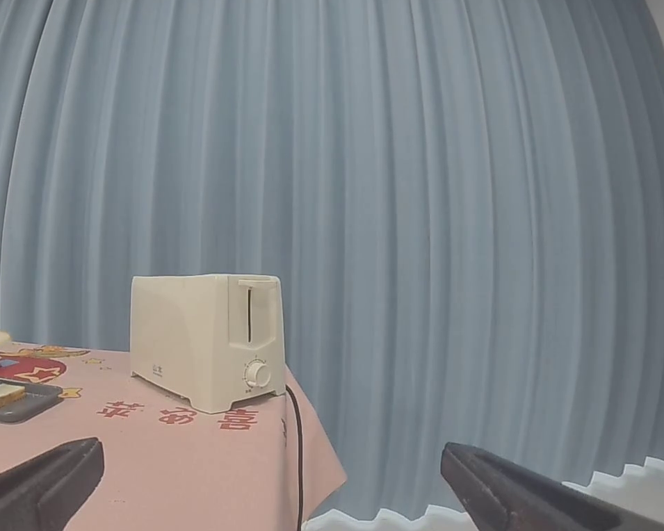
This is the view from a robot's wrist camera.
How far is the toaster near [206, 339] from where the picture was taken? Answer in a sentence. The scene depth at the toaster near [206, 339] is 389 mm.
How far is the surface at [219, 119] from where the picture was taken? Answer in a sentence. The scene depth at the surface at [219, 119] is 1197 mm.
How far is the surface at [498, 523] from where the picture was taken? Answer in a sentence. The scene depth at the surface at [498, 523] is 77 mm.
